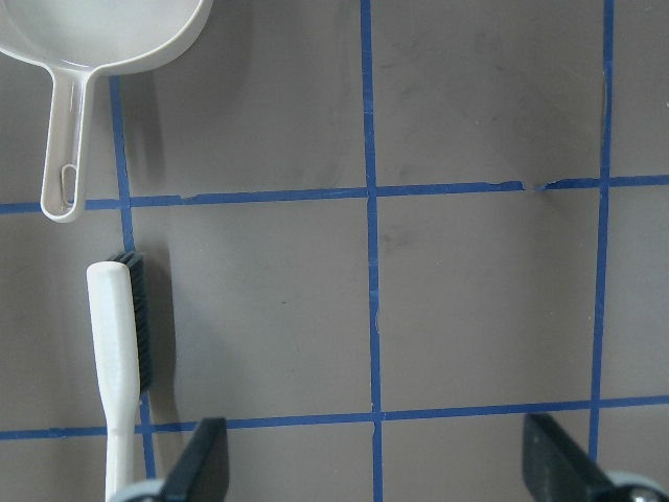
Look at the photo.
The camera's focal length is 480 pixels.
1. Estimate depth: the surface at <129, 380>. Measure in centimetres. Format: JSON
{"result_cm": 44.7}
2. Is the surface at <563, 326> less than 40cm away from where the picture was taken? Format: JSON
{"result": false}
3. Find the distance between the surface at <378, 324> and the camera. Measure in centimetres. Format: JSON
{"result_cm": 50.3}
